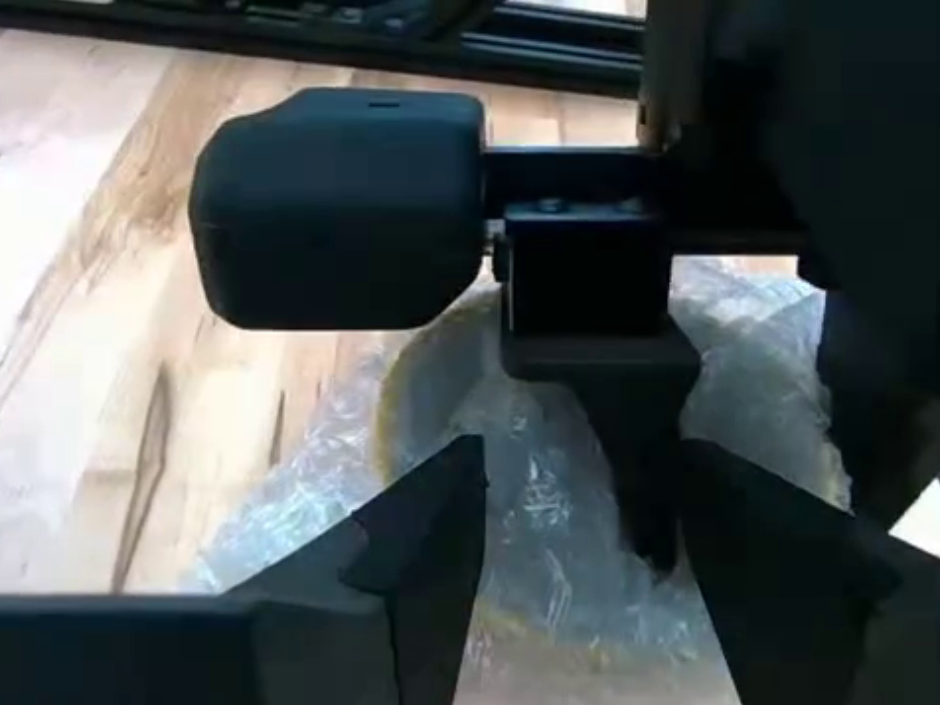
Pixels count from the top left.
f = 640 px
Gripper-frame vertical error to the bubble wrap sheet seen at (x=593, y=632)? No need to be exact.

2 cm down

